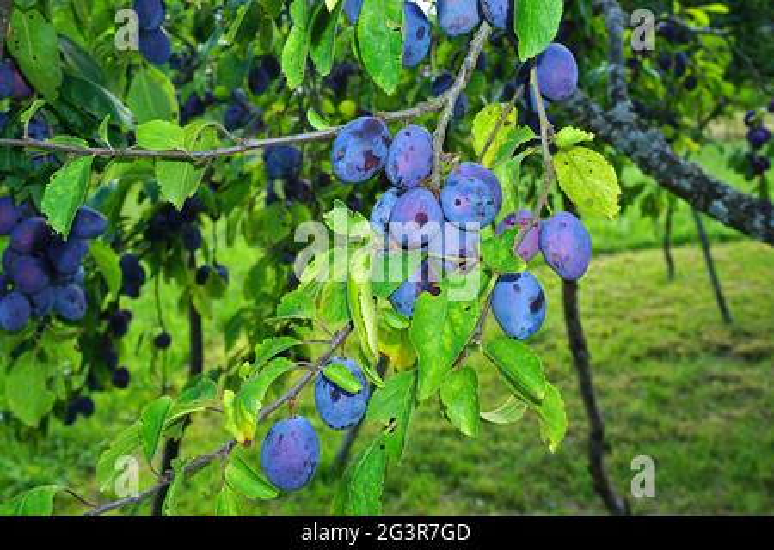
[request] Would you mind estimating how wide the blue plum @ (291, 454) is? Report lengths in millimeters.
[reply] 32
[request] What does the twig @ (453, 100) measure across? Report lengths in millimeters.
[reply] 7
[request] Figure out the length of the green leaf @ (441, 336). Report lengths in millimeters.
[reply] 58
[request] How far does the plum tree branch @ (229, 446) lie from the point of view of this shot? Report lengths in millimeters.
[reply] 768
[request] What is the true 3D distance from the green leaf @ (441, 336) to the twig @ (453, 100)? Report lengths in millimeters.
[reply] 132
